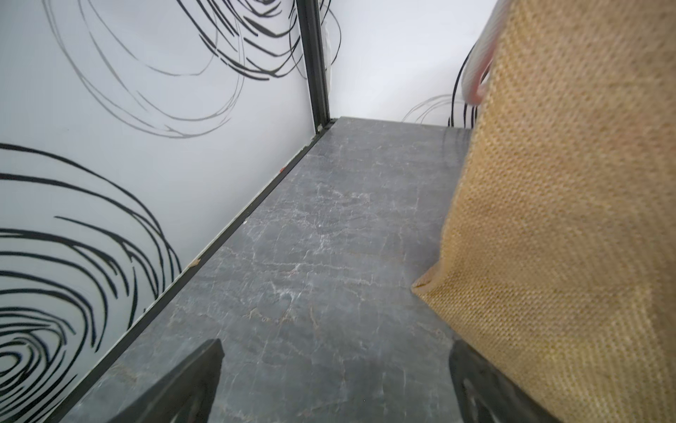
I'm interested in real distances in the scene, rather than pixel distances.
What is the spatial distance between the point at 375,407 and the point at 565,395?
0.383 feet

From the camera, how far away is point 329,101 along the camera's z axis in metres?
0.553

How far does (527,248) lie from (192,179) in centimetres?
34.8

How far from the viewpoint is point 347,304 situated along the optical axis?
0.710 feet

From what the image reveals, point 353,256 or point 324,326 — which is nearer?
point 324,326

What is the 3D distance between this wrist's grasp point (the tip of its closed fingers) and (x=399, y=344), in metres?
0.117

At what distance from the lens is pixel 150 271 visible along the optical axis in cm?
28.2

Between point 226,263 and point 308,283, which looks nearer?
point 308,283

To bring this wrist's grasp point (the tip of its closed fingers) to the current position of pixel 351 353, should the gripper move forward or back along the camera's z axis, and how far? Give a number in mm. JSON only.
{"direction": "forward", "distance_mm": 92}

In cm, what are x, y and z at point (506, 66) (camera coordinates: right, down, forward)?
(6.9, -5.6, 9.5)

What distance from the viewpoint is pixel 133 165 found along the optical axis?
246mm

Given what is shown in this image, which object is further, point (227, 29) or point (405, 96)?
point (405, 96)

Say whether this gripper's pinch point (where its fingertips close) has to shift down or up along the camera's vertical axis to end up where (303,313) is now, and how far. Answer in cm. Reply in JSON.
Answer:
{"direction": "down", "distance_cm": 3.4}

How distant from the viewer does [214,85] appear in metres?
0.311

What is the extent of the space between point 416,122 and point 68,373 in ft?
1.971

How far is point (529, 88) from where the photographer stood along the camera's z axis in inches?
3.80

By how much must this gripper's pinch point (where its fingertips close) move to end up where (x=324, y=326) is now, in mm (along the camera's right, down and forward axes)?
(-10, 41, 109)

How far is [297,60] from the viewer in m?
0.454

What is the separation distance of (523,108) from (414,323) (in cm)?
16.2

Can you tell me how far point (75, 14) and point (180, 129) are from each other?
11.0cm

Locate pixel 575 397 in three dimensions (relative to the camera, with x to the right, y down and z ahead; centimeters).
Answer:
(14.4, 10.3, 14.1)

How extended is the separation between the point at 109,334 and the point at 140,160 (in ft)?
0.588

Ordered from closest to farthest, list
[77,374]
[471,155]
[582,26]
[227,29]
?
[582,26]
[471,155]
[77,374]
[227,29]

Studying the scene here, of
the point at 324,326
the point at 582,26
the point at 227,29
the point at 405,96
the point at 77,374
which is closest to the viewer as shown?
the point at 582,26

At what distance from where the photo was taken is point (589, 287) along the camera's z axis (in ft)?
0.405

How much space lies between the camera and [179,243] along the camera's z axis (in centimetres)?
30.7

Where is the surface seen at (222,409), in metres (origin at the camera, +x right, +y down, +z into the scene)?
(-0.082, 0.132, 0.170)
